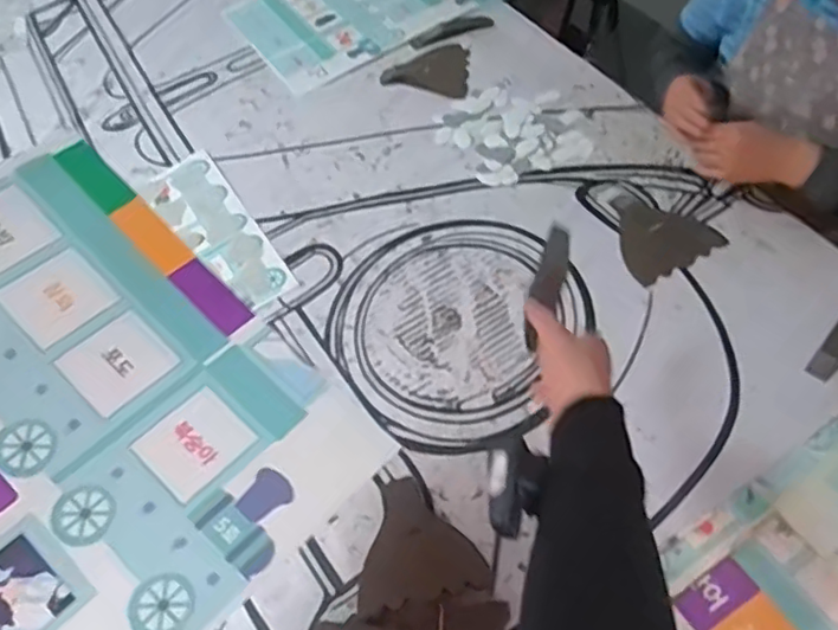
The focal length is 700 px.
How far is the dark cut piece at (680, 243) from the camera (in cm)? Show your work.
Edges: (619, 242), (728, 242)
True span: about 16.4 cm
Apparent span = 728 - 619 = 109 px
Distance = focal length * true span / apparent span = 700 * 16.4 / 109 = 105.3 cm
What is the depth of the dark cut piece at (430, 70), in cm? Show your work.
Edges: (380, 75), (468, 92)
True span: about 17.1 cm
Apparent span = sqrt((468 - 380)^2 + (92 - 75)^2) = 90 px
Distance = focal length * true span / apparent span = 700 * 17.1 / 90 = 133.0 cm
